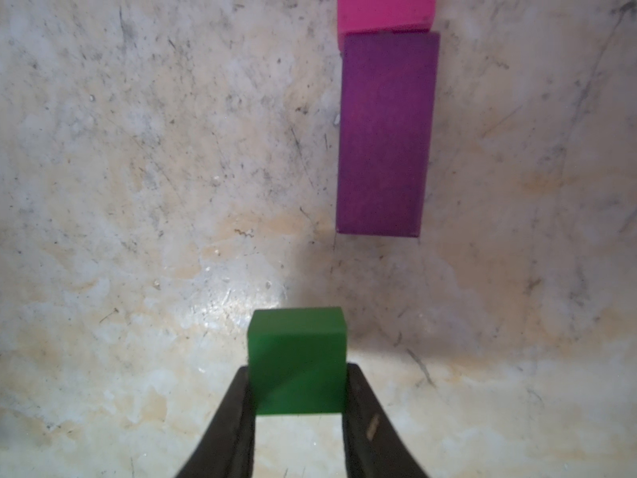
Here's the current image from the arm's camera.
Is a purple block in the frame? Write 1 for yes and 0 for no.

1

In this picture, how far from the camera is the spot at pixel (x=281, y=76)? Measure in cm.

10.3 cm

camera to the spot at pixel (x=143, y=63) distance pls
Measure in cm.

10.5 cm

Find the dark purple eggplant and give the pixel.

not in the image

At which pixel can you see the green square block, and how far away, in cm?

(x=296, y=355), 8.4 cm

